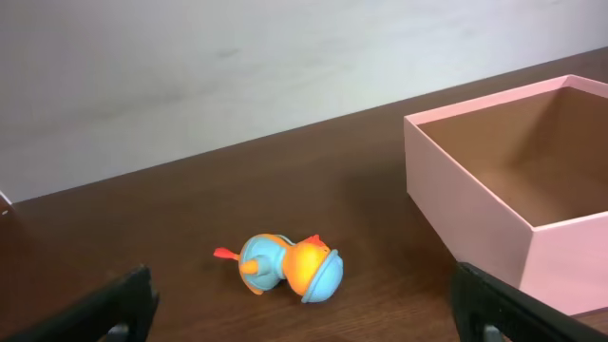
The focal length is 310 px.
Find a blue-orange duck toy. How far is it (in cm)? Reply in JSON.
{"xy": [275, 259], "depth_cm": 27.7}
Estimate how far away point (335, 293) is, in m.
0.283
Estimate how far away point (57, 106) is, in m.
0.553
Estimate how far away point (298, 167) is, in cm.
49.1
